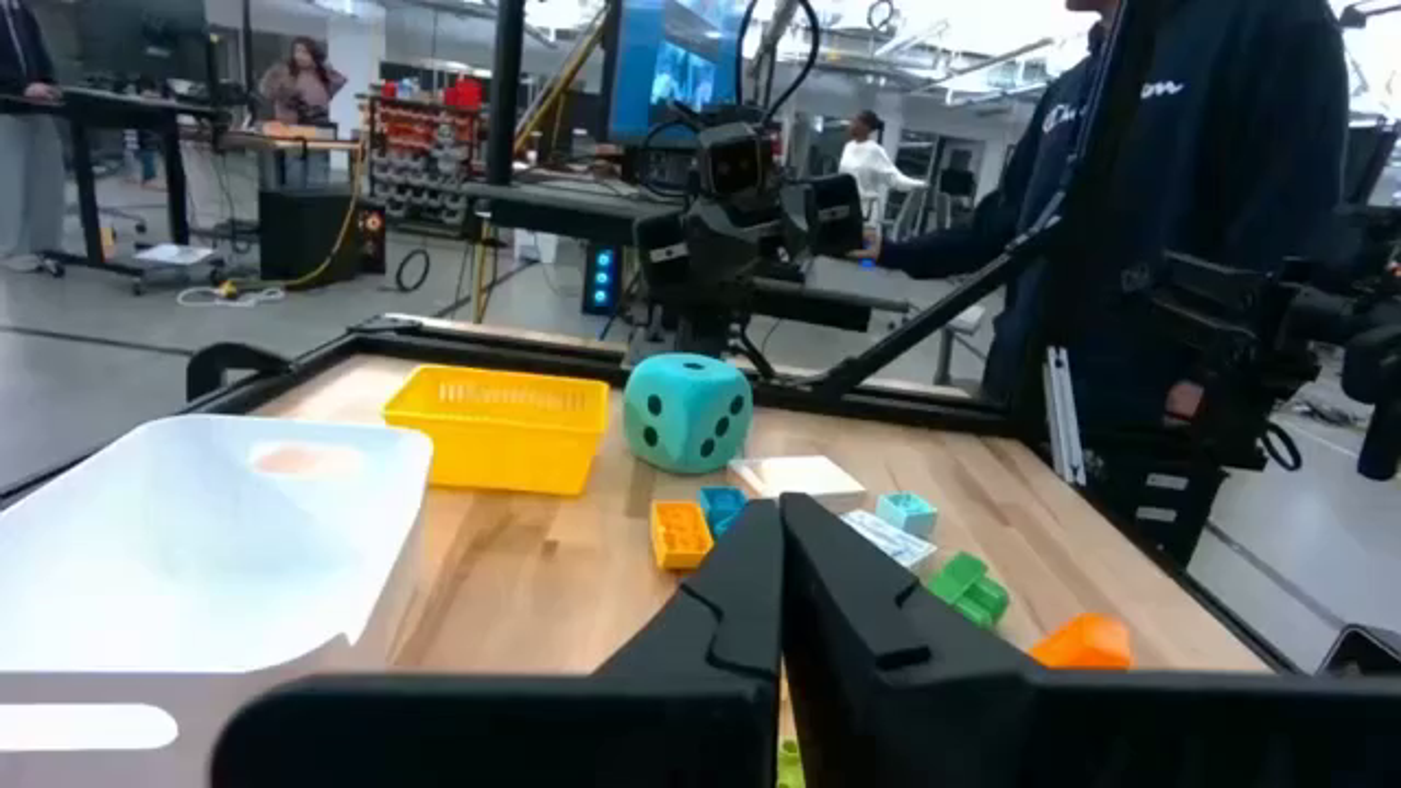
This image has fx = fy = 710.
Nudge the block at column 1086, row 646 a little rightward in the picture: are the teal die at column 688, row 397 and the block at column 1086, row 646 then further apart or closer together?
Further apart
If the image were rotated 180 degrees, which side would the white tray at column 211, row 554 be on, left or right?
Right
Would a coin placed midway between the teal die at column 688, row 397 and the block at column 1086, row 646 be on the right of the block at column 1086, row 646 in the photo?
No
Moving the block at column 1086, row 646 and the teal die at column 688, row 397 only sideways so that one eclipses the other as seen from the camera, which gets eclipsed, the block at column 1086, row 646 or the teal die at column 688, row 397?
The teal die
